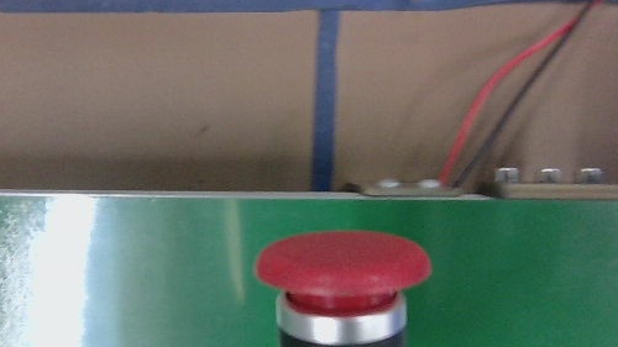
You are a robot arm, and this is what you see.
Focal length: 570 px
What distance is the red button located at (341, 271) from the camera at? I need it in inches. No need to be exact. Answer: 5 inches
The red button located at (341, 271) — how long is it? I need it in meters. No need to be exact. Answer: 0.04 meters
